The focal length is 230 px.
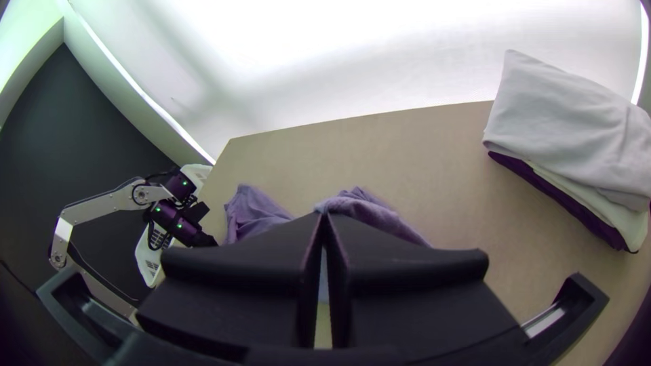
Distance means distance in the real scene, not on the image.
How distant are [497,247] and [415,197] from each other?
0.522ft

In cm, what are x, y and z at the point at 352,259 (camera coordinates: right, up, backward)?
(0.5, -2.1, -4.4)

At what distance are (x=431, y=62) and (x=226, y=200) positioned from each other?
0.632 m

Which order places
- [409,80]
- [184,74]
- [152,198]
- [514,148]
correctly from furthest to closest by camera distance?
1. [184,74]
2. [409,80]
3. [152,198]
4. [514,148]

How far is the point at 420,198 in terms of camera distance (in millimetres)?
348

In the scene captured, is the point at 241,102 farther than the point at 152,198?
Yes

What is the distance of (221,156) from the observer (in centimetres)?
82.1

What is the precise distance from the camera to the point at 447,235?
286 mm

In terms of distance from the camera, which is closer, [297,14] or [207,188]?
[297,14]

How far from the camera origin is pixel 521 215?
0.235m

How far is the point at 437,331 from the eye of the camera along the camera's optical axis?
0.027 m

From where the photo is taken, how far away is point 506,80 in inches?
9.84

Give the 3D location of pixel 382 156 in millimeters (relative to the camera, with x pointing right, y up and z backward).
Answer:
(108, -3, -442)

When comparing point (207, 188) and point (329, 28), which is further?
point (207, 188)

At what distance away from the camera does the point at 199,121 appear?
916 millimetres

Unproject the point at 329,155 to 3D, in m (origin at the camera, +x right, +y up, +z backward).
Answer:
(0.007, -0.001, -0.519)

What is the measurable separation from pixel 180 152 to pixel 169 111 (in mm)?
429

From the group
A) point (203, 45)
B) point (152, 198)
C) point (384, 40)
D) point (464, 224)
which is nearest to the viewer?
point (464, 224)

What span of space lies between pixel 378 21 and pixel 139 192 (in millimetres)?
575

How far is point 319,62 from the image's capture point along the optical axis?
52.9cm

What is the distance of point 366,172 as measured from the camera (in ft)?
1.435

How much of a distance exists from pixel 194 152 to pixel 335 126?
982 mm

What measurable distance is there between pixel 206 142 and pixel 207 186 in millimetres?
415
